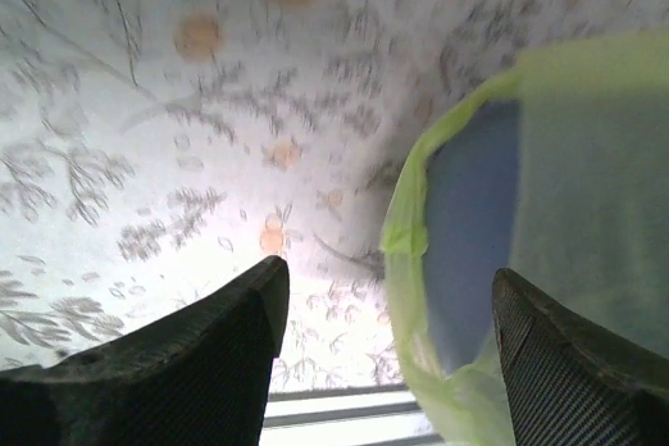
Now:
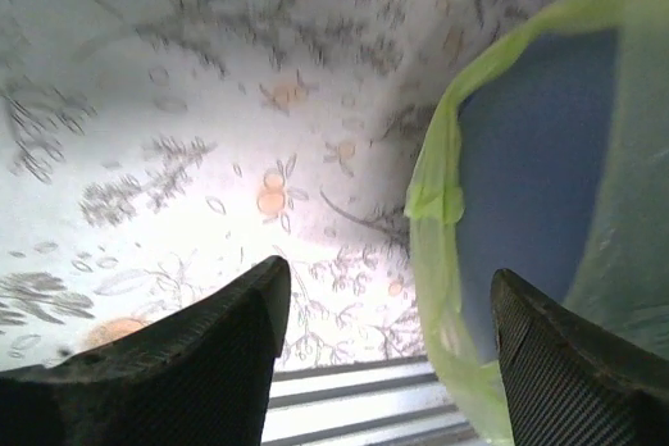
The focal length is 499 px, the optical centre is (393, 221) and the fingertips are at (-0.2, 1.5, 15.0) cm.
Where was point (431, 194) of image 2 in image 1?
[402, 232]
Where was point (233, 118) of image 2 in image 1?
[240, 173]
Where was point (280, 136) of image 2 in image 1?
[278, 187]
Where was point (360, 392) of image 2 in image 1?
[355, 416]
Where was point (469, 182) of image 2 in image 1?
[433, 222]
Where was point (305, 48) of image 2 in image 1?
[298, 117]
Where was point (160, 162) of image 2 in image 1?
[181, 209]
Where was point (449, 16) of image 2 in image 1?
[419, 87]
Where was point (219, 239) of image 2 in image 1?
[228, 272]
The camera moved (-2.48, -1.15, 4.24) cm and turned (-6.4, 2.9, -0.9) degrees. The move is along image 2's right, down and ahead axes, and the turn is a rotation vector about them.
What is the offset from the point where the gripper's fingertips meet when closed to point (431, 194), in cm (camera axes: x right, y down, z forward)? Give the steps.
Same point in image 1: (402, 232)
Lens distortion: small
Corrected for the turn = (402, 232) rotated by (6.4, -2.9, 0.9) degrees = (377, 176)
Disparity in x = 377 - 431 = -54 px
Pixels from centre = 377 - 393 = -16 px
Depth = (focal length * move right - pixels from centre * move ahead) / disparity = (499 * (-2.48) - (-16) * 4.24) / (-54) = (-1237.52 - (-67.84)) / (-54) = -1169.68 / (-54) = 21.7 cm
Right of the camera = (x - centre x) * depth / focal length = (431 - 393) * 21.7 / 499 = 1.7 cm
Down from the camera = (y - centre y) * depth / focal length = (194 - 221) * 21.7 / 499 = -1.2 cm
From the fingertips = (right, down, depth) - fingertips = (1.7, -1.2, 21.7) - (-0.2, 1.5, 15.0) = (1.9, -2.7, 6.7) cm
Would closing now pinch that exact spot? no
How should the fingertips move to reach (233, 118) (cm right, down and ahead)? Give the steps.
Same point in image 1: (240, 173)
Lens distortion: small
Corrected for the turn = (240, 173) rotated by (6.4, -2.9, 0.9) degrees = (210, 112)
Disparity in x = 210 - 233 = -23 px
Pixels from centre = 210 - 393 = -183 px
Depth = (focal length * move right - pixels from centre * move ahead) / disparity = (499 * (-2.48) - (-183) * 4.24) / (-23) = (-1237.52 - (-775.92)) / (-23) = -461.6 / (-23) = 20.1 cm
Right of the camera = (x - centre x) * depth / focal length = (233 - 393) * 20.1 / 499 = -6.4 cm
Down from the camera = (y - centre y) * depth / focal length = (118 - 221) * 20.1 / 499 = -4.1 cm
From the fingertips = (right, down, depth) - fingertips = (-6.4, -4.1, 20.1) - (-0.2, 1.5, 15.0) = (-6.2, -5.6, 5.1) cm
Would closing now pinch that exact spot? no
